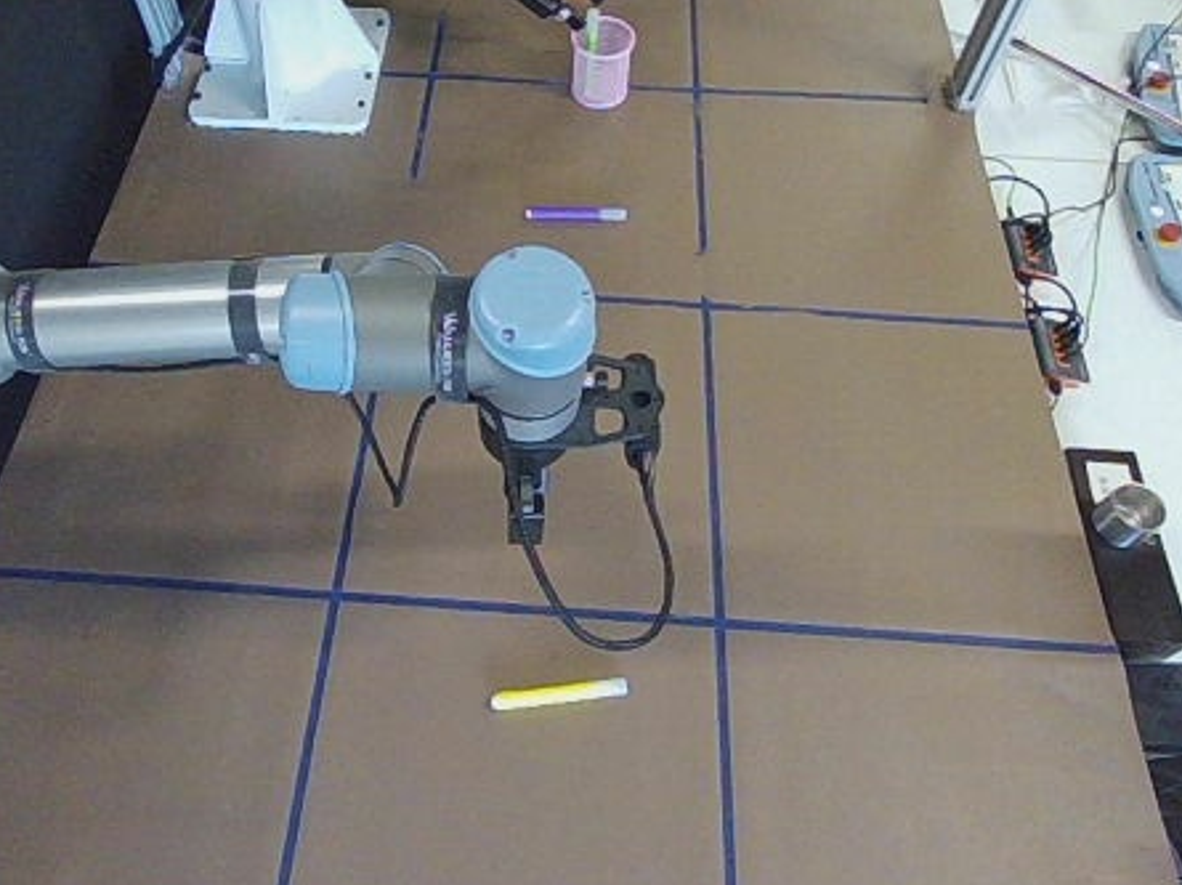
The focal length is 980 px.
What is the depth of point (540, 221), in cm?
131.1
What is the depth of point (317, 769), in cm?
92.9
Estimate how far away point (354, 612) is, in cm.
101.1
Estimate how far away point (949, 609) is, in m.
1.013
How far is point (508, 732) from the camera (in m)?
0.945
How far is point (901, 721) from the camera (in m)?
0.951
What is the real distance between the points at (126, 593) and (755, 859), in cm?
67.0
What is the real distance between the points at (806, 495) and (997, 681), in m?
0.254
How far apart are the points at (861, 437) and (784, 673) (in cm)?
29.6
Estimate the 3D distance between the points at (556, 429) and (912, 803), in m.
0.550
